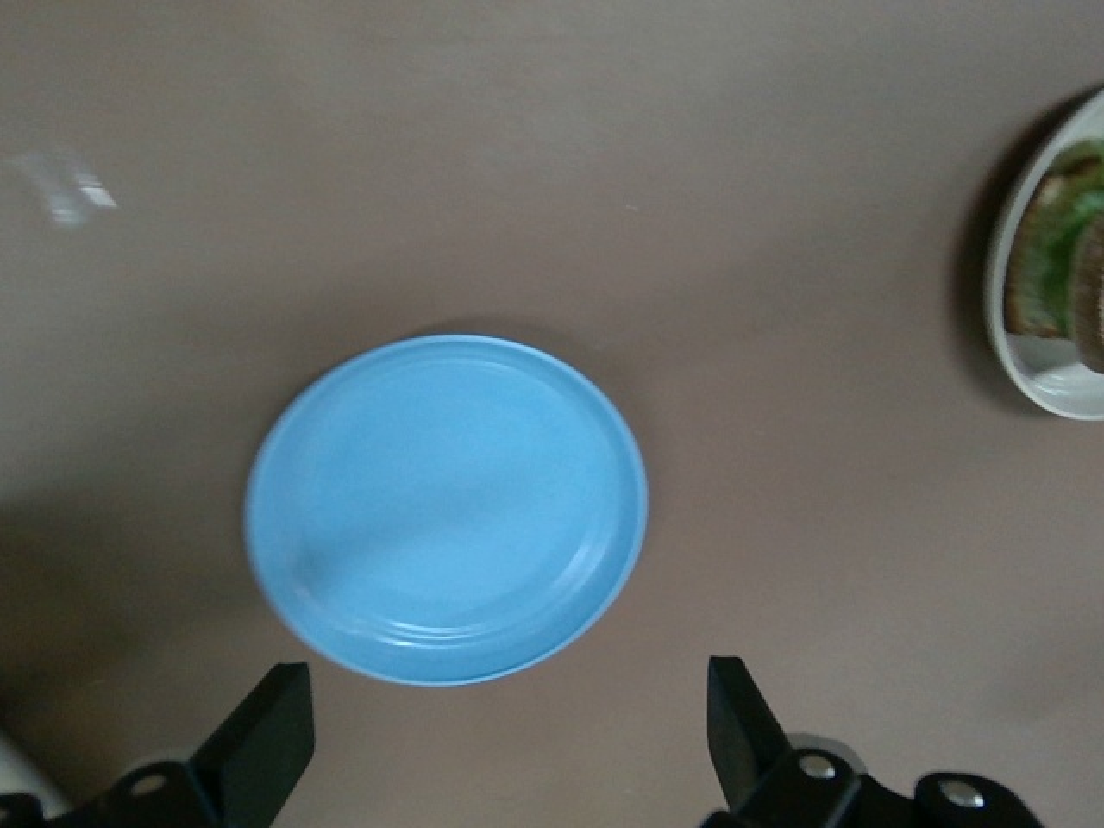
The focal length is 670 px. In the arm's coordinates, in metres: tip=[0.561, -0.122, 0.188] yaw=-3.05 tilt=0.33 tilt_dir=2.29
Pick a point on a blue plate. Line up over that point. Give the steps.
Blue plate: at (445, 499)
Going straight down, the gripper lands at: (460, 416)
Offset right in the image ≈ -0.011 m
Offset up in the image ≈ -0.047 m
Image right, in the arm's axes = (cos(yaw), sin(yaw)) = (cos(-3.05), sin(-3.05)) = (-0.996, -0.091)
Image up, in the arm's axes = (-sin(yaw), cos(yaw)) = (0.091, -0.996)
Move = offset right · image right + offset up · image up = -0.011 · (-0.996, -0.091) + (-0.047) · (0.091, -0.996) = (0.007, 0.048) m
New position = tip + move = (0.561, -0.122) + (0.007, 0.048) = (0.568, -0.074) m
Distance to move = √(0.007² + 0.048²) = 0.049 m
Lined up before the move (within 0.02 m)? 0.049 ≥ 0.02, so no
